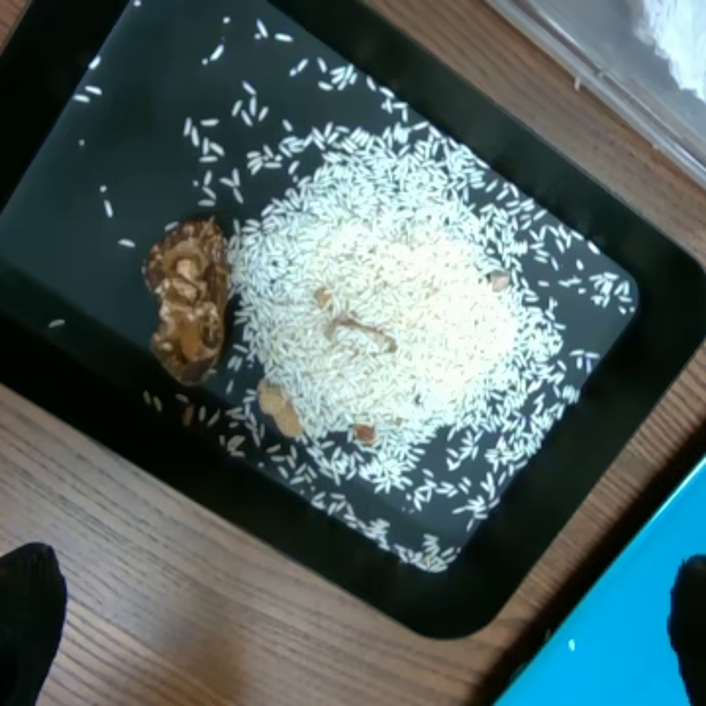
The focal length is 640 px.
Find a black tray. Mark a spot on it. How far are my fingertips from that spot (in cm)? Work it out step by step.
Where the fingertips would meet: pixel (364, 580), depth ≈ 9.5 cm
Black tray: pixel (36, 255), depth ≈ 26.0 cm
Forward = object depth - fingertip depth = 26.0 - 9.5 = 16.5 cm
Right of the fingertips ≈ -13.6 cm
Down from the fingertips ≈ -7.4 cm
Distance = √(forward² + right² + down²) = √(16.5² + (-13.6)² + (-7.4)²) = 22.6 cm
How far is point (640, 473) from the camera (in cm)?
30.0
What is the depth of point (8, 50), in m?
0.21
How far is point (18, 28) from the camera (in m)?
0.21
